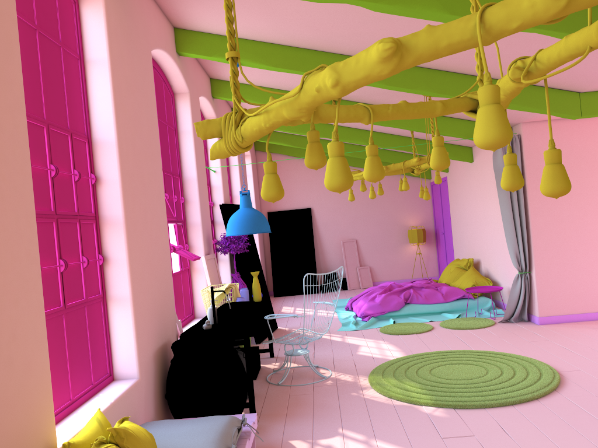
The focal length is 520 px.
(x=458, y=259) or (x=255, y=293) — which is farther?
(x=458, y=259)

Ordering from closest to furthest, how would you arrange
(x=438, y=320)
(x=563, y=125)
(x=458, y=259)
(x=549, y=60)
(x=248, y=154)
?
(x=549, y=60)
(x=563, y=125)
(x=438, y=320)
(x=458, y=259)
(x=248, y=154)

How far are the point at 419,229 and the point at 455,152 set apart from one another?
138 inches

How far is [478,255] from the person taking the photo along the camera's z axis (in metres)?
10.0

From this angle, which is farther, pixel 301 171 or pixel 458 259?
pixel 301 171

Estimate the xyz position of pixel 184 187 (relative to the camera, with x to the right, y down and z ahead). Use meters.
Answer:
(-1.42, -0.53, 6.45)

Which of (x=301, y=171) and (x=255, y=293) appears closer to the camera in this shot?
(x=255, y=293)

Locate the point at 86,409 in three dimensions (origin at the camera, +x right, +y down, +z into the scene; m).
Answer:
(-1.33, 1.12, 3.24)

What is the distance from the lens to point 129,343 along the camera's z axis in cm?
386

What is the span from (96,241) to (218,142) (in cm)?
185

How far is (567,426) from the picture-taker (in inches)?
157

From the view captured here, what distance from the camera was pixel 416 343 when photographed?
7052 millimetres

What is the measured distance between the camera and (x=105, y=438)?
2.62 meters

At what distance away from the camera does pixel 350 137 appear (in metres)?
9.87

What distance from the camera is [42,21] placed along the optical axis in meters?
3.32

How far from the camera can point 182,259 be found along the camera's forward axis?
6.10 meters

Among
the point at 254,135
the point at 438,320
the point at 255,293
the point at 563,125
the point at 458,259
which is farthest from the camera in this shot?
the point at 458,259

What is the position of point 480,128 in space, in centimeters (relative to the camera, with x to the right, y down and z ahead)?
(49, -27, 139)

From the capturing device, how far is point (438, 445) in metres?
3.86

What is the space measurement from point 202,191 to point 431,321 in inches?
169

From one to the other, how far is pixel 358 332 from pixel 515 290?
2.43 meters

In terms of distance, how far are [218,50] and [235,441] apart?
169 inches

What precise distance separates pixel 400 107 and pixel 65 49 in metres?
2.49
